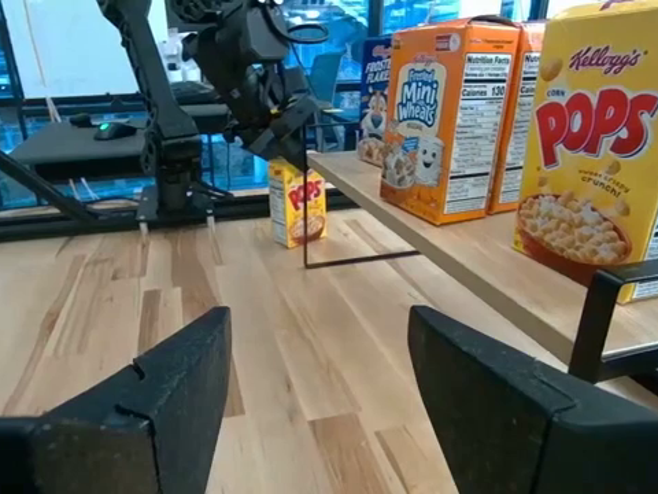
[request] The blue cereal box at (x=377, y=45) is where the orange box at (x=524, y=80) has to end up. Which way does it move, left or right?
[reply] Left
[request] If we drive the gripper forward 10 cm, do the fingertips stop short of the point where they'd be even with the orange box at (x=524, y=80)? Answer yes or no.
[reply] Yes
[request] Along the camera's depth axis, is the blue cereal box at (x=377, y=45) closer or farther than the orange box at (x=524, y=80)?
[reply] Farther
